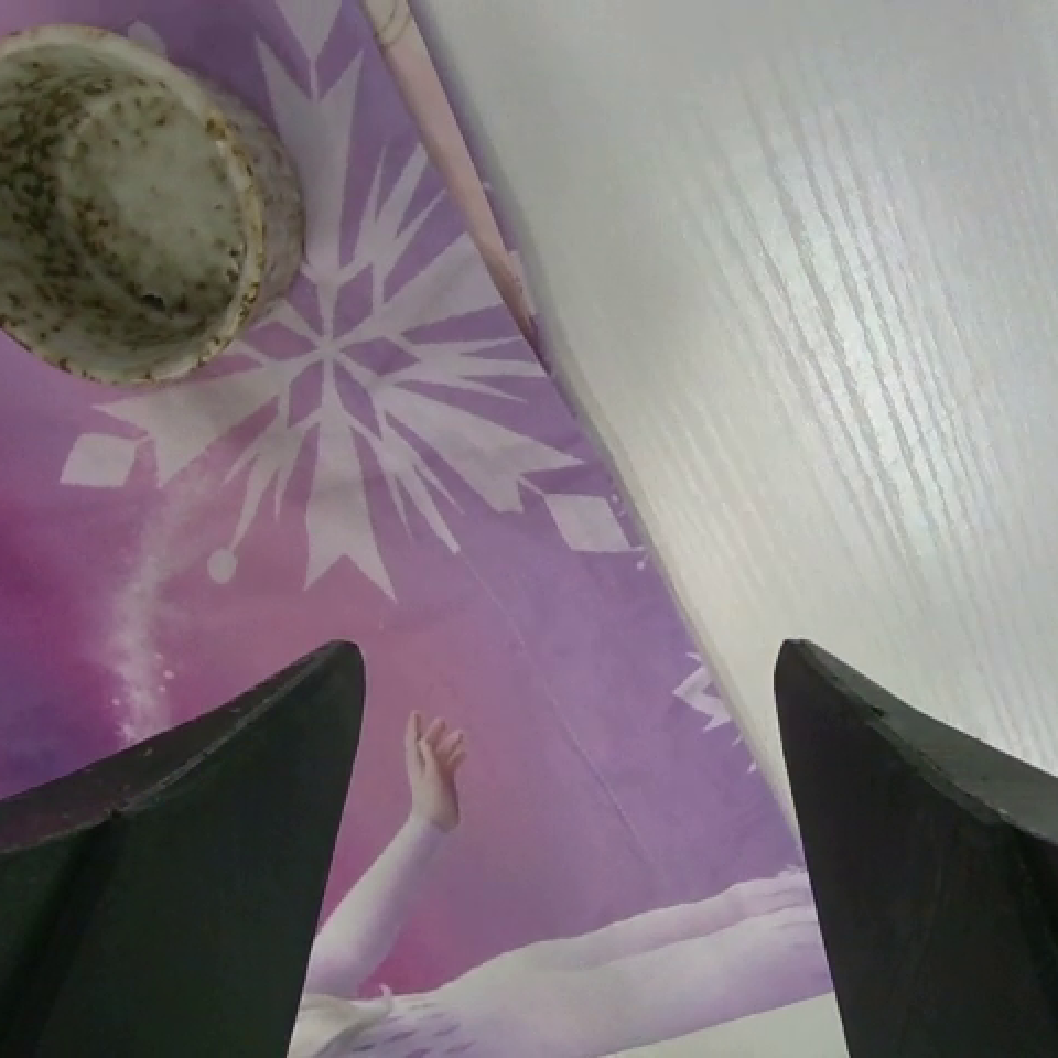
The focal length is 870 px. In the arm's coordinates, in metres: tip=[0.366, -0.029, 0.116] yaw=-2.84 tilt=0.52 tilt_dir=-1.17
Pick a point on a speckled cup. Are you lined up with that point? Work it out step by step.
Speckled cup: pixel (104, 199)
Where the gripper would land: (590, 489)
Error right in the image ≈ -0.121 m
Error up in the image ≈ 0.074 m
Image right, in the arm's axes = (cos(yaw), sin(yaw)) = (cos(-2.84), sin(-2.84)) = (-0.955, -0.297)
Image up, in the arm's axes = (-sin(yaw), cos(yaw)) = (0.297, -0.955)
Move = error right × image right + error up × image up = -0.121 × (-0.955, -0.297) + 0.074 × (0.297, -0.955) = (0.138, -0.035) m
Goal = tip + move = (0.366, -0.029) + (0.138, -0.035) = (0.504, -0.064) m
Distance to move = √(0.138² + (-0.035)²) = 0.142 m
Lined up (within 0.02 m)? 0.142 ≥ 0.02, so no
